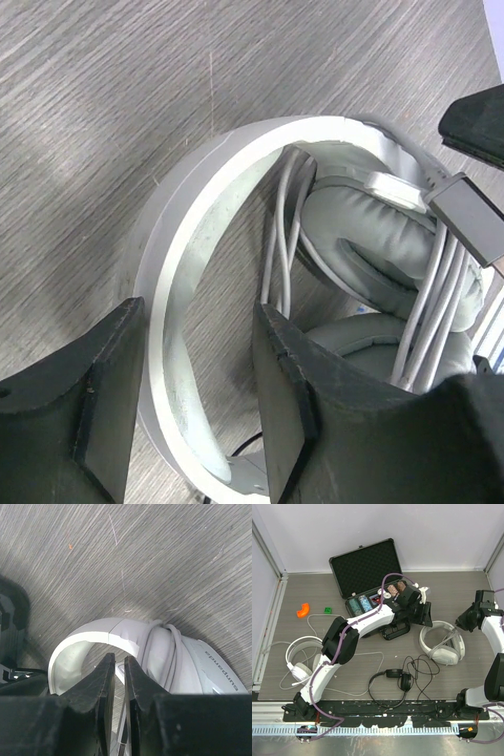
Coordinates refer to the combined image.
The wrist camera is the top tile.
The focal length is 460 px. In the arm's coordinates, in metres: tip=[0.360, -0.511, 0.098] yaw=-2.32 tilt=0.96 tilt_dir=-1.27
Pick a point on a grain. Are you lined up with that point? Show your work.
Grain: pixel (22, 105)
Spot straight below the gripper: (178, 303)
Gap right in the picture ~ -0.037 m
Gap up in the picture ~ 0.074 m
Picture right, in the arm's axes = (cos(yaw), sin(yaw)) = (cos(-2.32), sin(-2.32)) = (-0.681, -0.732)
Picture up, in the arm's axes = (-sin(yaw), cos(yaw)) = (0.732, -0.681)
Move = gap right * picture right + gap up * picture up = -0.037 * (-0.681, -0.732) + 0.074 * (0.732, -0.681) = (0.079, -0.023) m
New position = tip + move = (0.360, -0.511) + (0.079, -0.023) = (0.439, -0.534) m
Length of the move = sqrt(0.079**2 + (-0.023)**2) = 0.082 m
Lined up (within 0.02 m)? 0.082 >= 0.02, so no
